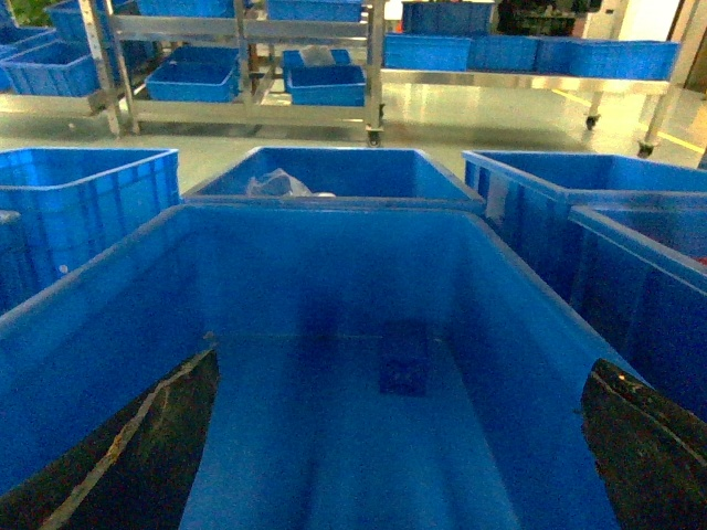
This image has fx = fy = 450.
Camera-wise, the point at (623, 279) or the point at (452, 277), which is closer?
The point at (623, 279).
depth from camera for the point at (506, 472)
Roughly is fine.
332 millimeters.
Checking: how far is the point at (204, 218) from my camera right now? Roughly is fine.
477 millimeters.
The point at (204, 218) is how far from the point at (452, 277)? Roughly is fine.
274 millimeters.
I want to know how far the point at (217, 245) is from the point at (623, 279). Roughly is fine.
410 millimeters.
